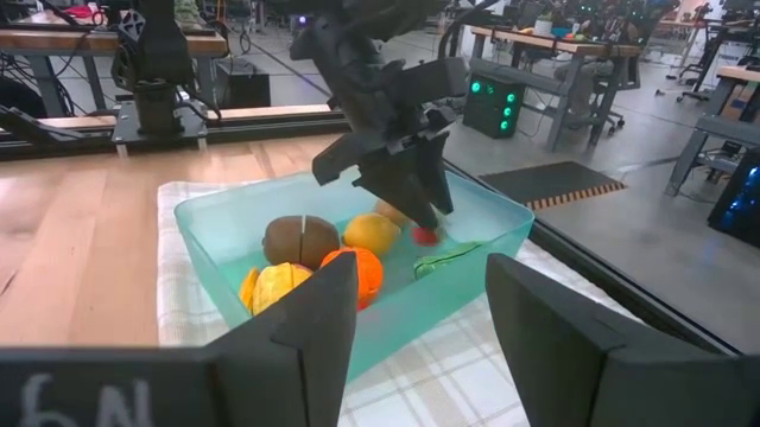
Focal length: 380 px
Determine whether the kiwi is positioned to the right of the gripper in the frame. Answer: no
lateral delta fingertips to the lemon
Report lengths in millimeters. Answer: left: 19 millimeters
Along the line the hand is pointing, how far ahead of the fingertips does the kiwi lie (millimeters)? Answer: roughly 196 millimeters
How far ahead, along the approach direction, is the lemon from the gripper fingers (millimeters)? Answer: roughly 226 millimeters
